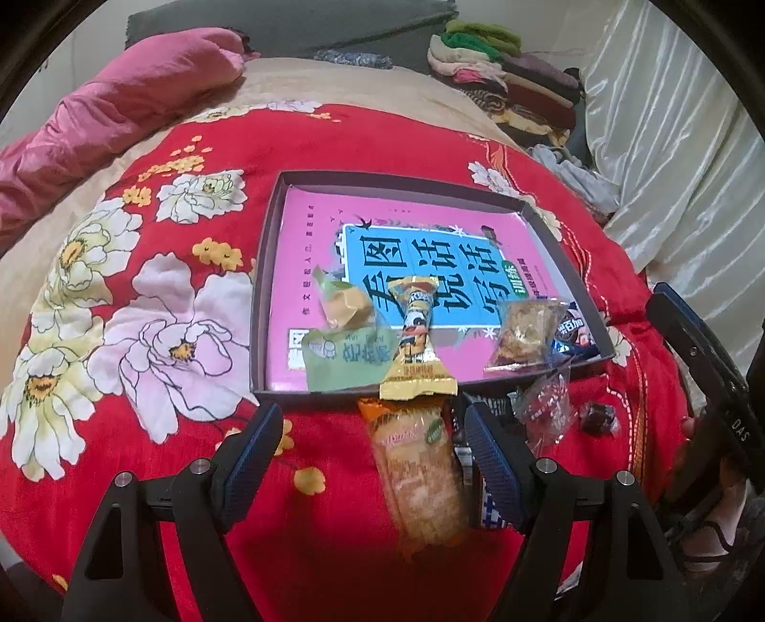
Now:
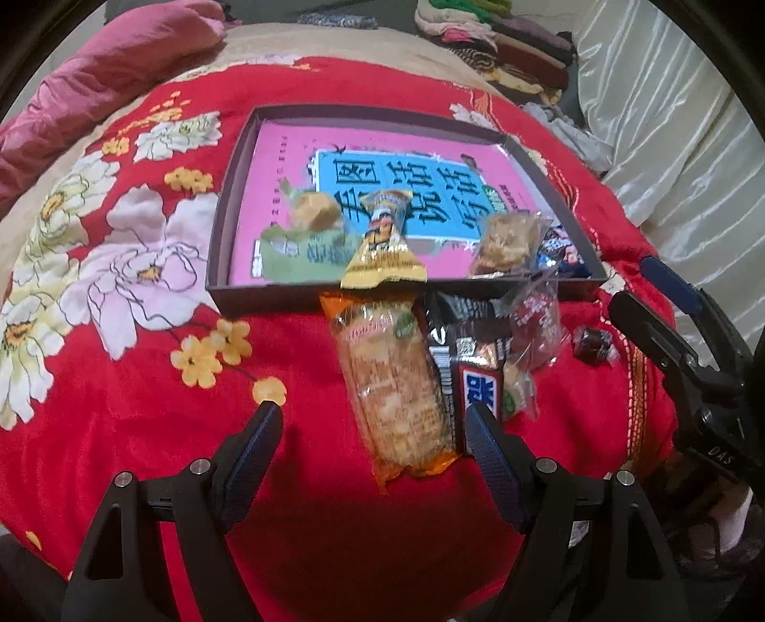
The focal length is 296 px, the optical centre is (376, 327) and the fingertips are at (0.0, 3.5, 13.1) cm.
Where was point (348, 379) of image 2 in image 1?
[382, 473]
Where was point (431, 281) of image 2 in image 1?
[459, 388]
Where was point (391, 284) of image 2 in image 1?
[425, 397]
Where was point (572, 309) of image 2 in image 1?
[581, 386]
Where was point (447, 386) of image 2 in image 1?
[468, 479]
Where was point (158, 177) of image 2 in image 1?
[186, 247]
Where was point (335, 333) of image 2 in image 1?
[372, 434]
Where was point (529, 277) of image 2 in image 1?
[544, 370]
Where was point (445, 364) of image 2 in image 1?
[468, 463]
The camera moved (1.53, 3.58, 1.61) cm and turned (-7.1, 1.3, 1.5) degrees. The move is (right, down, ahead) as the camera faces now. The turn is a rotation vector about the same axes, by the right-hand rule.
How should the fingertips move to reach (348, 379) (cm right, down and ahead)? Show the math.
Match in image 1: (382, 473)
Lens distortion: too large to triangulate
Depth ≈ 14.1 cm
Right of the camera = (x - centre x) × depth / focal length = (348 - 376) × 14.1 / 296 = -1.3 cm
Down from the camera = (y - centre y) × depth / focal length = (379 - 327) × 14.1 / 296 = 2.5 cm
Offset = (right, down, depth) - fingertips = (-1.3, 2.5, 14.1) - (0.0, 3.5, 13.1) = (-1.3, -1.0, 1.0) cm
If I closed now, would that point be between the fingertips? maybe
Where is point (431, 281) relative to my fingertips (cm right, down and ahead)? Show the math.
Match in image 1: (459, 388)
Lens distortion: small
With the camera's turn undone = (459, 388) rotated by (7.1, -1.3, -1.5) degrees = (452, 348)
Shift in y = 348 - 281 = 67 px
Pixels from centre = 348 - 327 = 21 px
Depth = (focal length × move down - pixels from centre × move ahead) / shift = (296 × 3.58 - 21 × 1.61) / 67 = (1059.68 - 33.81) / 67 = 1025.87 / 67 = 15.3 cm
Right of the camera = (x - centre x) × depth / focal length = (431 - 376) × 15.3 / 296 = 2.8 cm
Down from the camera = (y - centre y) × depth / focal length = (281 - 327) × 15.3 / 296 = -2.4 cm
Offset = (right, down, depth) - fingertips = (2.8, -2.4, 15.3) - (0.0, 3.5, 13.1) = (2.8, -5.9, 2.2) cm
If I closed now, would that point be between the fingertips? no
